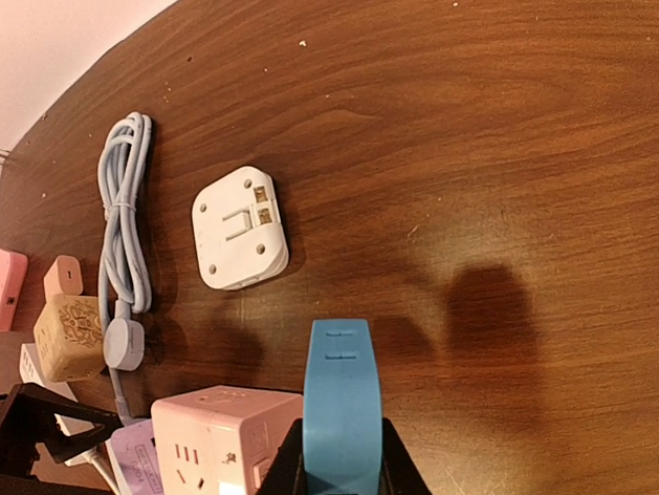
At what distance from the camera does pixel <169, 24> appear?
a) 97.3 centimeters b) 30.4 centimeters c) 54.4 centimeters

b

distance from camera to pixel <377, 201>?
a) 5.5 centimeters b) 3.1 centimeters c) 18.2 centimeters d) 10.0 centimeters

c

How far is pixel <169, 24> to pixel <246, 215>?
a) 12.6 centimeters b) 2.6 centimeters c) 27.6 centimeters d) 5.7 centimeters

c

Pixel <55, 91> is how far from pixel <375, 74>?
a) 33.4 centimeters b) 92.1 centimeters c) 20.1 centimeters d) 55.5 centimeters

d

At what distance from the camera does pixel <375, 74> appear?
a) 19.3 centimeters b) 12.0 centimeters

a

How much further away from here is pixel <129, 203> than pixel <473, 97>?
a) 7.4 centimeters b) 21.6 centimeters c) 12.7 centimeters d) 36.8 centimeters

a

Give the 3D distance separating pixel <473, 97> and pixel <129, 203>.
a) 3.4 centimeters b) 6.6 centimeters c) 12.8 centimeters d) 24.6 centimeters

d

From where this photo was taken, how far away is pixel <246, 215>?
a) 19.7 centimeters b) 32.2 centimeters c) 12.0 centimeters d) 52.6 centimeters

a

